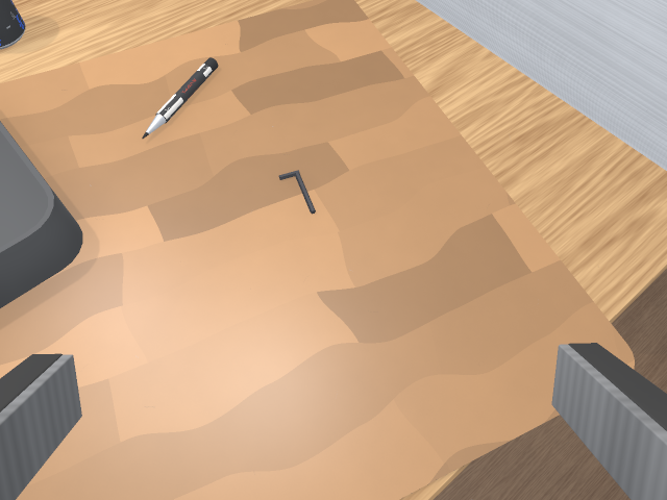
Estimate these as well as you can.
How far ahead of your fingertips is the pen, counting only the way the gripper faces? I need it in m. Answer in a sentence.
Looking down the gripper's axis, the fingertips are behind the pen by 0.361 meters.
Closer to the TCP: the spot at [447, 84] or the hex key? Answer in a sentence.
Between the spot at [447, 84] and the hex key, the end effector is closest to the hex key.
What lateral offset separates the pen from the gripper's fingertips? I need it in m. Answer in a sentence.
The left-right offset of the pen with respect to the end effector is 0.116 meters left.
